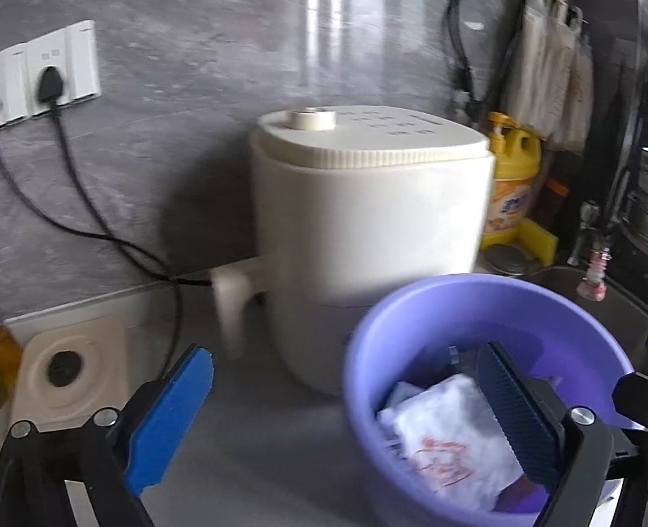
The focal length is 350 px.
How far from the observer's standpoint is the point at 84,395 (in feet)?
0.967

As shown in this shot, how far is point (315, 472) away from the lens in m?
0.277

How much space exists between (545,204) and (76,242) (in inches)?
32.44

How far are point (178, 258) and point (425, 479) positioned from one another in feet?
1.253

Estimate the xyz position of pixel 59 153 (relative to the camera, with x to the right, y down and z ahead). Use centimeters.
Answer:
(-30.0, -11.8, 29.1)

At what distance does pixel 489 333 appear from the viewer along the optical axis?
26.3 centimetres

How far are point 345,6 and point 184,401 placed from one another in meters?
0.437

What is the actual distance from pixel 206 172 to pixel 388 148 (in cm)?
25.3

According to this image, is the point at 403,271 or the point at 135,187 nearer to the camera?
the point at 403,271

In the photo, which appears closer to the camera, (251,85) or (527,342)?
(527,342)

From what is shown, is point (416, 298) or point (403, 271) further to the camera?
point (403, 271)

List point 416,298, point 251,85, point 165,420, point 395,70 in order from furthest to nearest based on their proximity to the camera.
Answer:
1. point 395,70
2. point 251,85
3. point 416,298
4. point 165,420

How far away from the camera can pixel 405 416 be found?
19.7 cm

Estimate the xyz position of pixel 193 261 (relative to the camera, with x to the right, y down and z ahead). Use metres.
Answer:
(-0.174, -0.002, 0.439)

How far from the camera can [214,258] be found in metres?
0.450

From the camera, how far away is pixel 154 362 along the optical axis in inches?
14.91

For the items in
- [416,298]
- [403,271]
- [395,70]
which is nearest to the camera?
[416,298]

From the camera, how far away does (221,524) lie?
227mm

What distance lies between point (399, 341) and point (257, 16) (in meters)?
0.363

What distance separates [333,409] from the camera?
33.5 centimetres

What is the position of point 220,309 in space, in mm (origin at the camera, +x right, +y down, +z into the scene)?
(-98, 44, 318)

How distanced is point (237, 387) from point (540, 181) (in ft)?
2.158

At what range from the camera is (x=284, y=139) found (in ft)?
0.759
